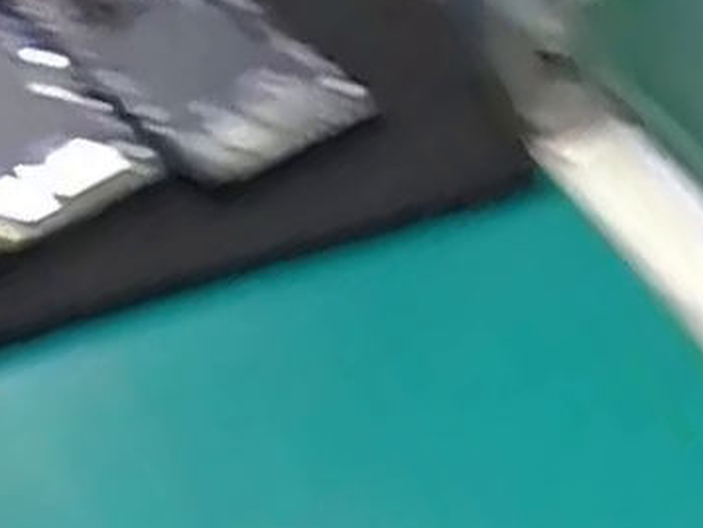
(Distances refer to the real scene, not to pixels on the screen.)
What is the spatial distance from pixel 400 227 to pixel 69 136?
124 millimetres

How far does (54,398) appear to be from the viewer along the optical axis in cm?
49.2

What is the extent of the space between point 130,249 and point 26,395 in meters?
0.062

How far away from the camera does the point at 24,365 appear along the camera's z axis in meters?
0.484

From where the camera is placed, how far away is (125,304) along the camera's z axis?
0.494 meters

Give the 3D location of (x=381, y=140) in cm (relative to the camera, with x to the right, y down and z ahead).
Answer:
(1.1, -4.5, 52.9)

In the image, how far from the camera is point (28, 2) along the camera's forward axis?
23.18 inches

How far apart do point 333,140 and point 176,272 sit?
0.078 m

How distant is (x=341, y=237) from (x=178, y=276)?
0.060 metres

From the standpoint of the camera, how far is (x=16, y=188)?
0.507 meters

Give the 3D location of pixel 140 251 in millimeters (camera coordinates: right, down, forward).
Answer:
(-74, -4, 501)

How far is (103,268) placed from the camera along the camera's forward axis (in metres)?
0.496

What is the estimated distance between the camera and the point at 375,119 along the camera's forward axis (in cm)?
53.2

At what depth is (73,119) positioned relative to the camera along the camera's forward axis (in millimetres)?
522

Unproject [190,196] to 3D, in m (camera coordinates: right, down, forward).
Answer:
(-0.058, -0.025, 0.516)

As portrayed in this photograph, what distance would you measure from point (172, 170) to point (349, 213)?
0.218 ft

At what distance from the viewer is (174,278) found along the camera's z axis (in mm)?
501

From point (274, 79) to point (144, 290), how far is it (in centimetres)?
10.5
